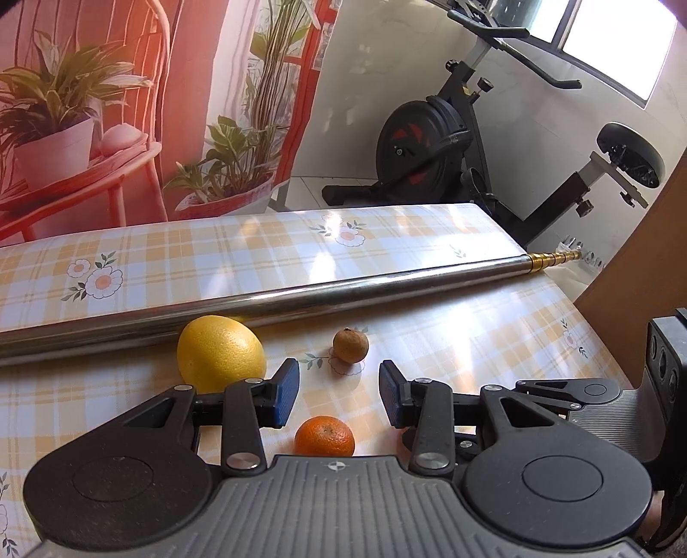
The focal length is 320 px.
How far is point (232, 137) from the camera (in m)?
0.660
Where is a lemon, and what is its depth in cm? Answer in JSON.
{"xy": [218, 351], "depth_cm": 17.4}
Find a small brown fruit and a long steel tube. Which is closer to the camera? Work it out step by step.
Small brown fruit: at (351, 345), depth ~ 24.0 cm
Long steel tube: at (149, 326), depth ~ 19.8 cm
Compare the depths: 19.8 < 24.0
Closer: long steel tube
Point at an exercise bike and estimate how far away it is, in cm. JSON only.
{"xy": [430, 150], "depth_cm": 104.6}
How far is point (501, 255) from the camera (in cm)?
45.0
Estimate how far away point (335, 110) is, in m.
1.226
